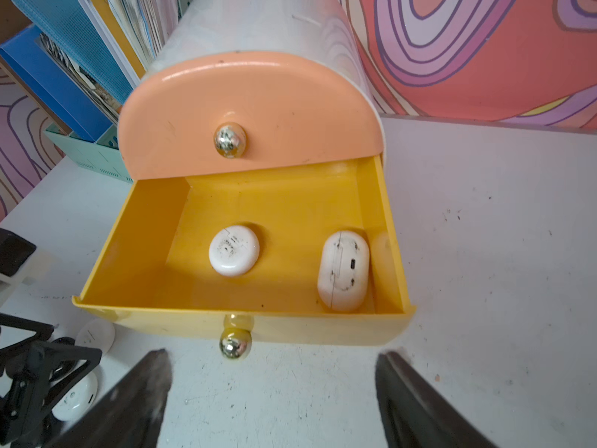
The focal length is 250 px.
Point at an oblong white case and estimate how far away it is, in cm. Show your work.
Pixel: (343, 270)
Opposite edges: (319, 268), (368, 273)
Span in the image = sqrt((368 - 319)^2 + (273 - 268)^2) = 49 px
Physical span: about 4.0 cm
Depth = focal length * physical span / span in the image = 250 * 4.0 / 49 = 20.4 cm
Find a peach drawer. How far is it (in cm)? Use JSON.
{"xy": [249, 112], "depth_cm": 16.9}
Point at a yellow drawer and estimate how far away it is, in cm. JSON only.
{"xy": [390, 232], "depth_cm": 16.1}
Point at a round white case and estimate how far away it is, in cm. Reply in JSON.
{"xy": [234, 250], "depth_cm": 24.6}
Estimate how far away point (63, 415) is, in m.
0.298
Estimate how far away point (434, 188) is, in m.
0.375
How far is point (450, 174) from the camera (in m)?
0.383
